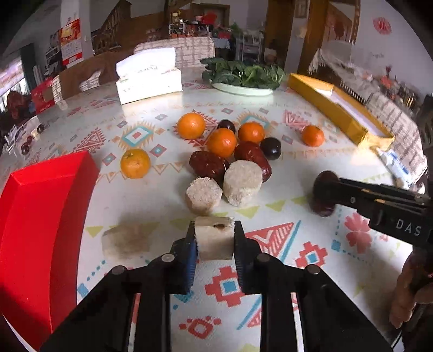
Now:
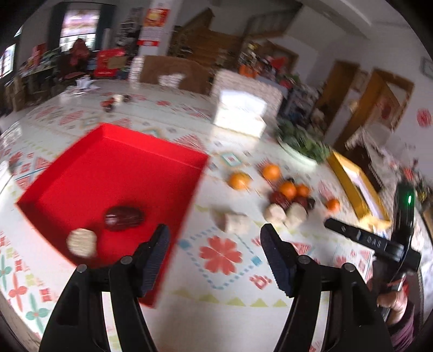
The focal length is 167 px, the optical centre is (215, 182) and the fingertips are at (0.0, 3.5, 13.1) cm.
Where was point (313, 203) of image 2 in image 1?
[278, 146]
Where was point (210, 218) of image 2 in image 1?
[101, 241]
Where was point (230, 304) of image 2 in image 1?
out of view
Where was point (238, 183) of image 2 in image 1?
[128, 168]
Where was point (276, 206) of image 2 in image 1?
[196, 180]
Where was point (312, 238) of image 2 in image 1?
[294, 207]
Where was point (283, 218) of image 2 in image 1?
[215, 196]
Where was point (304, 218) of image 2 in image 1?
[258, 182]
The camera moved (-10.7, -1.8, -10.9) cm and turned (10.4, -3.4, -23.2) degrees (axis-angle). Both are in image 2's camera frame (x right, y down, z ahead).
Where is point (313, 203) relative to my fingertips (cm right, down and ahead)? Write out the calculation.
Same point in image 1: (278, 146)
Lens distortion: too large to triangulate
Estimated depth ≈ 28.7 cm
Right of the camera ≈ 19.4 cm
Down from the camera ≈ 4.1 cm
From the fingertips = (right, down, depth) - fingertips = (19.4, 4.1, 28.7) - (0.0, 3.5, 13.1) = (19.4, 0.6, 15.6) cm
Would closing now pinch that exact spot? no
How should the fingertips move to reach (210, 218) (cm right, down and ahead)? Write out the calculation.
Same point in image 1: (101, 241)
Lens distortion: too large to triangulate
Estimated depth ≈ 22.9 cm
Right of the camera = (x - centre x) × depth / focal length = (210 - 215) × 22.9 / 167 = -0.7 cm
Down from the camera = (y - centre y) × depth / focal length = (218 - 182) × 22.9 / 167 = 4.9 cm
From the fingertips = (right, down, depth) - fingertips = (-0.7, 4.9, 22.9) - (0.0, 3.5, 13.1) = (-0.7, 1.4, 9.8) cm
Would closing now pinch that exact spot? no
